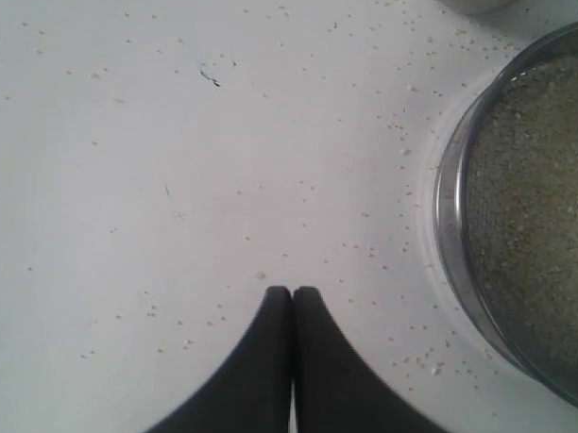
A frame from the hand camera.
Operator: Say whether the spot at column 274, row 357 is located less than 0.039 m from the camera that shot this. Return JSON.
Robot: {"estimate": false}
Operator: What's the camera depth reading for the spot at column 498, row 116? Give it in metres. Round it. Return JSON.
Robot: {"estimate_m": 0.27}
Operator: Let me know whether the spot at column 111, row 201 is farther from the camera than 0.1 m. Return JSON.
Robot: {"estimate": true}
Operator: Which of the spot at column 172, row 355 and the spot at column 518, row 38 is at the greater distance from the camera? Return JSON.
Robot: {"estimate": "spot at column 518, row 38"}
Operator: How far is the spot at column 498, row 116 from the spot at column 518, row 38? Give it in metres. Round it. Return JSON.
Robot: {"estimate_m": 0.06}
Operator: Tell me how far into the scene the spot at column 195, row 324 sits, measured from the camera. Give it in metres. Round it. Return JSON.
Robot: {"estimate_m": 0.25}
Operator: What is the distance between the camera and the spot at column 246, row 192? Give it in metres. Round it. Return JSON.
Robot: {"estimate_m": 0.26}
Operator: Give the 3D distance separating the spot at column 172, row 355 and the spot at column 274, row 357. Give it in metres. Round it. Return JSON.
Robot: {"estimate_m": 0.18}
